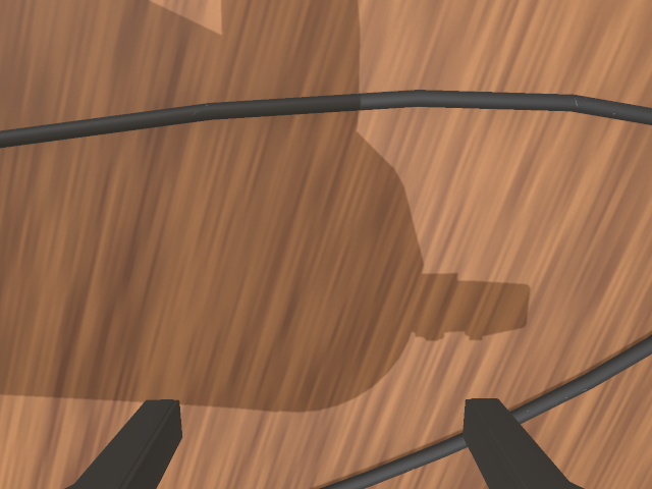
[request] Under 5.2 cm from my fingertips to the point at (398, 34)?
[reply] No.
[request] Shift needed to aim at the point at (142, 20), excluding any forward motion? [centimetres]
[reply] Slide 5.9 cm left and 11.0 cm up.
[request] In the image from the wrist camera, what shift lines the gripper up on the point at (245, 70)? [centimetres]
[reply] Jog 2.6 cm left and 9.4 cm up.
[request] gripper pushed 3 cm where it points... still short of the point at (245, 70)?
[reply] Yes.
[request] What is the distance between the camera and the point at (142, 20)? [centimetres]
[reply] 13.0 cm or so.
